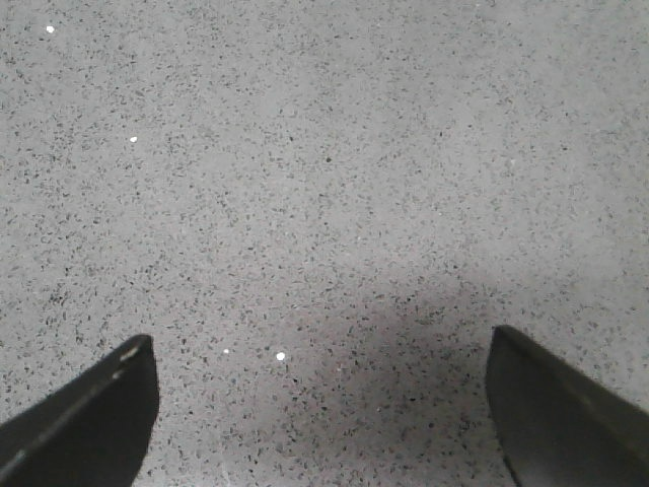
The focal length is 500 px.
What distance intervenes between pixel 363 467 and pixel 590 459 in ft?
0.61

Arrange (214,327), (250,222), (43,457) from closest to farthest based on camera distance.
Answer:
(43,457) → (214,327) → (250,222)

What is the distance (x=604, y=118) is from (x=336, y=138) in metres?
0.18

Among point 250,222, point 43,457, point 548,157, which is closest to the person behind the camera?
point 43,457

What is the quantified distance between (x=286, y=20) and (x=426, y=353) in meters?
0.24

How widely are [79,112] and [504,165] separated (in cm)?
26.4

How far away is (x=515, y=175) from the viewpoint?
0.31 metres

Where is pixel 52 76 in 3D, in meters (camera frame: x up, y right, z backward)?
(0.098, -0.170, -0.318)

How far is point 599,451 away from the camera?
75mm

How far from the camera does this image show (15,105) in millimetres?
309

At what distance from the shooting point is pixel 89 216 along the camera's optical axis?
28.4cm

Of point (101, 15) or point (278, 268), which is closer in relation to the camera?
point (278, 268)

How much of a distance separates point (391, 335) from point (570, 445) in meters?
0.18

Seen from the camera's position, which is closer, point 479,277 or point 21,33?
point 479,277

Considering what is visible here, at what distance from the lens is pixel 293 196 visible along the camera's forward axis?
29.5 cm

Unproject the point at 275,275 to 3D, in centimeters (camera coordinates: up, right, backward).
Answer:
(-2.4, -2.6, -27.7)

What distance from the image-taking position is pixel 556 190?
12.00 inches

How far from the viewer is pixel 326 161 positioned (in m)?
0.30

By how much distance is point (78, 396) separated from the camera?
0.283ft

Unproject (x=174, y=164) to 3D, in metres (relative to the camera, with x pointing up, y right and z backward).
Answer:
(0.040, -0.087, -0.299)

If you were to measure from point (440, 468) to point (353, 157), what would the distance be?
17.6cm

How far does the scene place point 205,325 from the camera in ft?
0.87
